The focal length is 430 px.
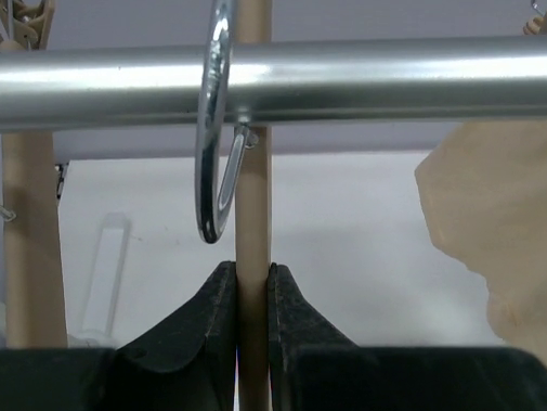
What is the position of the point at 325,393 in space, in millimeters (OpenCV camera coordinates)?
(4, 14, 32)

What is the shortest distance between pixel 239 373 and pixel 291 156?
527 mm

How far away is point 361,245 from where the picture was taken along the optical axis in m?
0.566

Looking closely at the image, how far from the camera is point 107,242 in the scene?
0.563 metres

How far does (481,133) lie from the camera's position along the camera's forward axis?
13.18 inches

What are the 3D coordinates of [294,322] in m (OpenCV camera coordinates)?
(0.004, 0.025, 0.090)

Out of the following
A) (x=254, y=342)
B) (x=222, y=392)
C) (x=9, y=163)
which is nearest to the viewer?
(x=222, y=392)

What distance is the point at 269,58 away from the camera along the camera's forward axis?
0.106 m

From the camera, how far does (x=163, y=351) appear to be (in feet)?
0.241

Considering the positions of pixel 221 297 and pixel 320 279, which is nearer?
pixel 221 297

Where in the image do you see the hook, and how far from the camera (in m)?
(212, 119), 0.097 m

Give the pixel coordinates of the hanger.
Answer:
(254,217)

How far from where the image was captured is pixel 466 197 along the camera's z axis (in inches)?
14.71

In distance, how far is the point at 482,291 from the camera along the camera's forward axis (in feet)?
1.735

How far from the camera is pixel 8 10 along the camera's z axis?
224mm

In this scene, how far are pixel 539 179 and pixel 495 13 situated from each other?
0.727 feet

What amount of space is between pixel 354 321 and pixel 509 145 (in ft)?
0.942

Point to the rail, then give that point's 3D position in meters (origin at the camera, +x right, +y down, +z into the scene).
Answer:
(409,81), at (0.033, -0.030, 0.103)

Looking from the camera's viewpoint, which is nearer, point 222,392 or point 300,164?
point 222,392

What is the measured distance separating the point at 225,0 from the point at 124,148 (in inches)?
22.93
